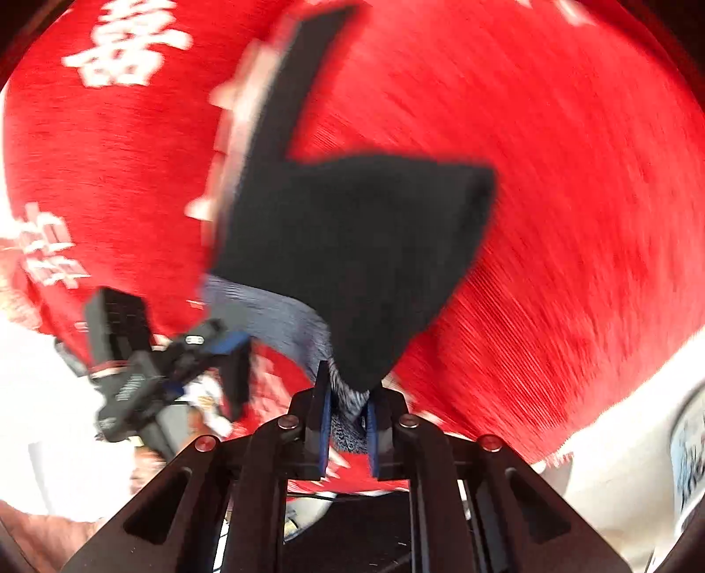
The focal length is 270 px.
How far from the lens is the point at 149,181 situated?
303 mm

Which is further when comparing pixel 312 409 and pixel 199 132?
pixel 199 132

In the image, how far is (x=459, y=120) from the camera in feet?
0.33

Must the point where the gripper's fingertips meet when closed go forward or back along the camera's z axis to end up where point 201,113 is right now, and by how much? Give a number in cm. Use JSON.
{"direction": "forward", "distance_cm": 13.7}

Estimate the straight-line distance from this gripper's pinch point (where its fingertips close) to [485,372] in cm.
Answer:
7.7

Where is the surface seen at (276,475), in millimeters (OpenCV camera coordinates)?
(-19, 46, 60)

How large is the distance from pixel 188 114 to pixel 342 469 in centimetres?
48.7

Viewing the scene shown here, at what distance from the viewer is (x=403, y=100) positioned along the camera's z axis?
0.12m

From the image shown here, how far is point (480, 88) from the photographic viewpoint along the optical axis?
0.09 m

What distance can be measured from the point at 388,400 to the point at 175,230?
459 millimetres

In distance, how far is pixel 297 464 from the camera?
0.07 meters

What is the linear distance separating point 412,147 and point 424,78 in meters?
0.04

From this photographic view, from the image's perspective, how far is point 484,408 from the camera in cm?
14.0

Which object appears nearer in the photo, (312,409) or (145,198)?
(312,409)

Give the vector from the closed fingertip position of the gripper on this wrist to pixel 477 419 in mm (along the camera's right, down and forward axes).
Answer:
(79, 37, 16)

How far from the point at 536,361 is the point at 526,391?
0.02m

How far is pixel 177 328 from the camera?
60.1 cm

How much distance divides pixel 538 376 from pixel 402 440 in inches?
3.52

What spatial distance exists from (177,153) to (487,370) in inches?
17.47

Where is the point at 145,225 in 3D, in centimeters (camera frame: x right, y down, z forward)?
(-34.4, -13.0, 35.4)

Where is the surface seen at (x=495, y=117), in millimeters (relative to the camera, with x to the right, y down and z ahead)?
(67, -84, 90)

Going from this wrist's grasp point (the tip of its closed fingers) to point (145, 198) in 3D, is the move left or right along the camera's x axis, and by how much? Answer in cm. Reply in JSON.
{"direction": "left", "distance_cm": 32.2}

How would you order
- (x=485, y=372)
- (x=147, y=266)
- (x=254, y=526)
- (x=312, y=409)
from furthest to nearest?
(x=147, y=266)
(x=485, y=372)
(x=312, y=409)
(x=254, y=526)

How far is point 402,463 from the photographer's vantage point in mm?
73

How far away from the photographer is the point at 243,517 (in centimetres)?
4.4

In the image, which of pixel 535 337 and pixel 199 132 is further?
pixel 199 132

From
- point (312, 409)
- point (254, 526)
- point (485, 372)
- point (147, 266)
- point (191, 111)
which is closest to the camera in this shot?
point (254, 526)
